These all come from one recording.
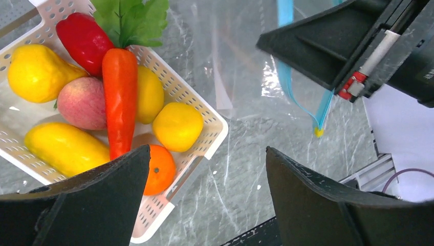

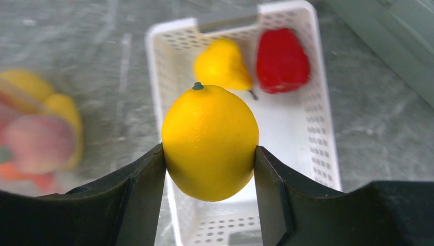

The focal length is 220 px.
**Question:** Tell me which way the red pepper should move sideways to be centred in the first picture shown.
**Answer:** right

